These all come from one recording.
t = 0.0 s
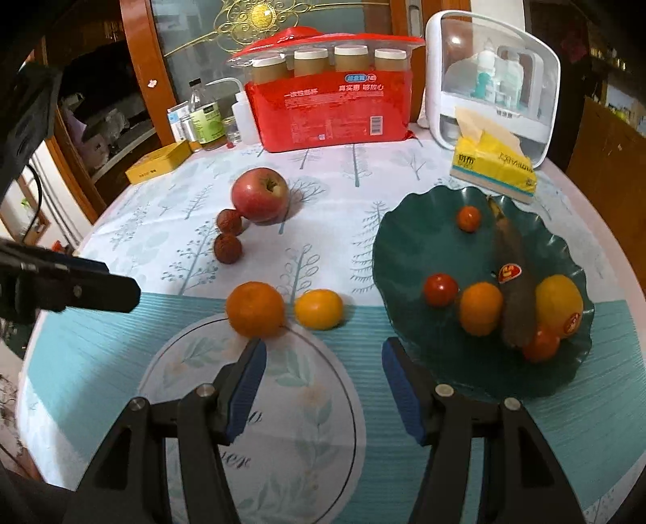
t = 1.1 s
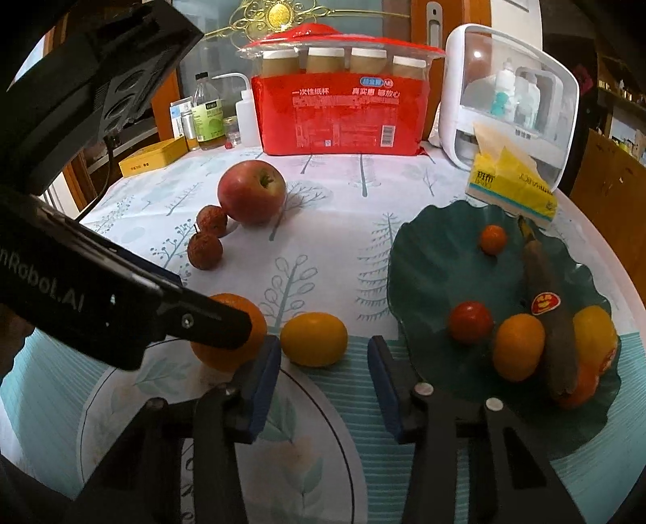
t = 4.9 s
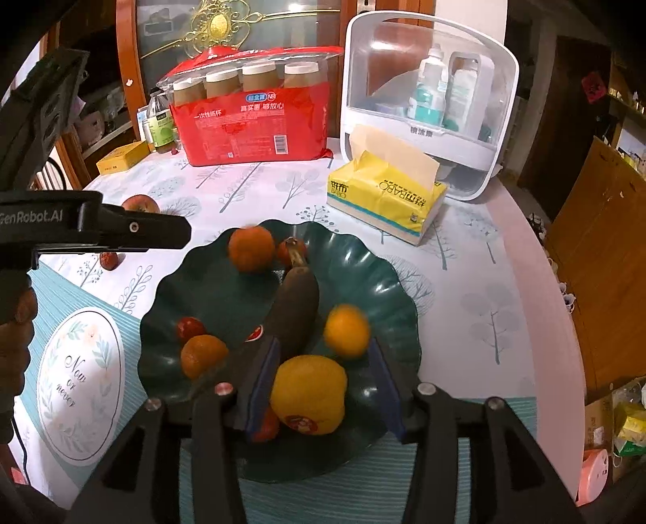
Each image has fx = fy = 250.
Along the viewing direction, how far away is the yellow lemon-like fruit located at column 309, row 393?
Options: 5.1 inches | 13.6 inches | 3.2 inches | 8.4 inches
5.1 inches

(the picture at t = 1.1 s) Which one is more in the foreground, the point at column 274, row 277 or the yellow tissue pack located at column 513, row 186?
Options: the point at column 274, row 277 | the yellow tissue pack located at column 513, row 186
the point at column 274, row 277

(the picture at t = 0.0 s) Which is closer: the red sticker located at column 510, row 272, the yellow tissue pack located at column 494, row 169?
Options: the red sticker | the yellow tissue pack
the red sticker

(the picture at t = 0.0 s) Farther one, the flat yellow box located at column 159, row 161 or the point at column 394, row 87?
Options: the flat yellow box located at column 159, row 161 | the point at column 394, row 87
the flat yellow box located at column 159, row 161

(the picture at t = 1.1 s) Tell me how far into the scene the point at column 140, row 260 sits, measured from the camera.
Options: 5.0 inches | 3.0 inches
5.0 inches

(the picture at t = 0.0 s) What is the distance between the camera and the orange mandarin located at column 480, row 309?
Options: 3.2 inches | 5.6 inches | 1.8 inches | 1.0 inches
5.6 inches

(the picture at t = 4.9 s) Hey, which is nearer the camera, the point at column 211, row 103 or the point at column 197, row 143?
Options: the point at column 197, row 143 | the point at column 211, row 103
the point at column 211, row 103

